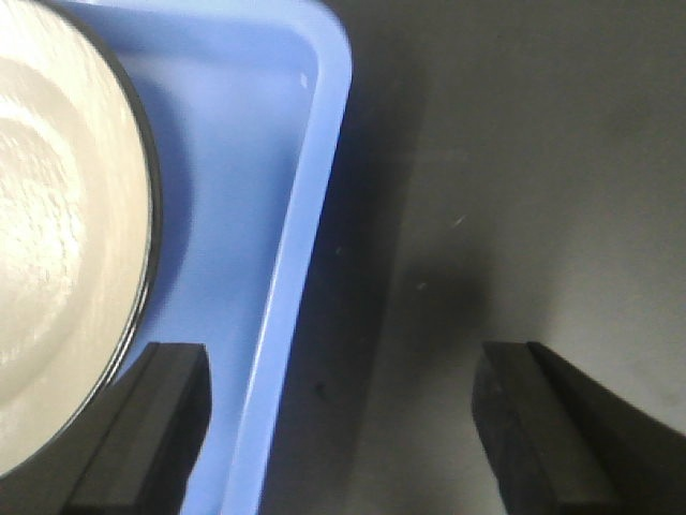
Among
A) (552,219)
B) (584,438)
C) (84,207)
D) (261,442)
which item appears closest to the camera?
(584,438)

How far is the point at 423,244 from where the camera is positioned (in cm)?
23.7

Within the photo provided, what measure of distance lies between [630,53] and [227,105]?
0.590 feet

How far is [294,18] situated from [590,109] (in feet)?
0.43

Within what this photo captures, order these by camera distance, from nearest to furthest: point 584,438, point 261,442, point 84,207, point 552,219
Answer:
point 584,438
point 261,442
point 552,219
point 84,207

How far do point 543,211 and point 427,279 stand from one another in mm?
57

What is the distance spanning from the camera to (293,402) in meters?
0.23

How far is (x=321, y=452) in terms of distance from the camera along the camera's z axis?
8.93 inches

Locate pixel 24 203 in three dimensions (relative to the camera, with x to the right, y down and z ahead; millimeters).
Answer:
(-155, -18, 260)

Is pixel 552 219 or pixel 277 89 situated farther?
pixel 277 89

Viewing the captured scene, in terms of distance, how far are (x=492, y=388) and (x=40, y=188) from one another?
0.24 m

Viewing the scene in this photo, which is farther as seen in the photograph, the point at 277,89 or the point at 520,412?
the point at 277,89

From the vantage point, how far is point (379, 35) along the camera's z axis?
0.25 metres

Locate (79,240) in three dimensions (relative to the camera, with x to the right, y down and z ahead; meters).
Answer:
(-0.123, 0.000, 0.250)

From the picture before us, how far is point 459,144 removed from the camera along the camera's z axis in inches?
9.40

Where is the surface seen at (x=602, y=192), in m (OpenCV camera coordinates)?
(0.105, -0.019, 0.217)

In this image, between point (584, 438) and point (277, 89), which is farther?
point (277, 89)

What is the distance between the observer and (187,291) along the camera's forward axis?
9.80 inches

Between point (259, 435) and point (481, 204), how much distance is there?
0.13m

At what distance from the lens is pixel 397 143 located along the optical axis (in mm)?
244

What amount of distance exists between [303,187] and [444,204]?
68 mm

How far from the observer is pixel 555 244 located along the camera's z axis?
218mm

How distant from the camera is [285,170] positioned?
0.25 m
